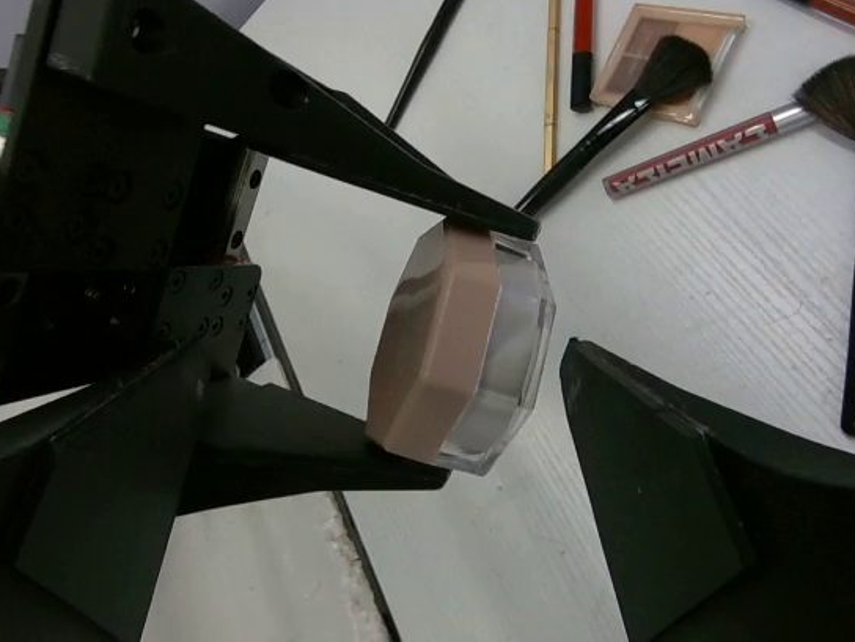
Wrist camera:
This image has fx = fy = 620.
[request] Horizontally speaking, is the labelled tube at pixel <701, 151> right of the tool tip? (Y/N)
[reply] Y
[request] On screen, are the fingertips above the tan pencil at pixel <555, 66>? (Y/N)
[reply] N.
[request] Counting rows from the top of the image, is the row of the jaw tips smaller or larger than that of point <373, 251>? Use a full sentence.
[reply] The row number is larger for the jaw tips.
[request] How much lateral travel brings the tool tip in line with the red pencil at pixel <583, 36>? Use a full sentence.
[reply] Seen from the wrist camera, the red pencil at pixel <583, 36> is offset from the fingertips by 0.131 m to the right.
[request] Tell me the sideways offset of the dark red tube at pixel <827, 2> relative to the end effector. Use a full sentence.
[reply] The lateral offset of the dark red tube at pixel <827, 2> from the gripper fingertips is 0.235 m to the right.
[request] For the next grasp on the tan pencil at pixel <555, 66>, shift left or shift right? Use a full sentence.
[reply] For alignment with the tan pencil at pixel <555, 66>, the direction of travel is right.
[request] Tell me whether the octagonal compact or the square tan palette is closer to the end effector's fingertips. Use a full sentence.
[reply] In the comparison of the octagonal compact and the square tan palette, the gripper's nearest is the octagonal compact.
